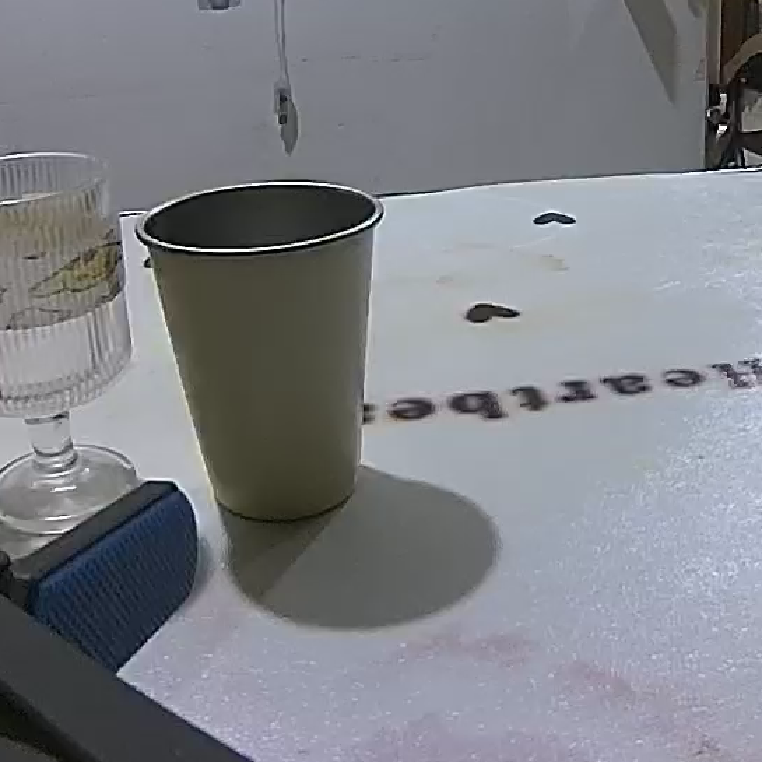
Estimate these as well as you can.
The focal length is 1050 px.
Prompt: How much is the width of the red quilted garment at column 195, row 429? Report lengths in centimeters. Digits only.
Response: Not in this picture

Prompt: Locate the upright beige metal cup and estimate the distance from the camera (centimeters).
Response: column 271, row 348, 32.5 cm

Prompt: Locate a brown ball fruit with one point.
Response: Not in the image

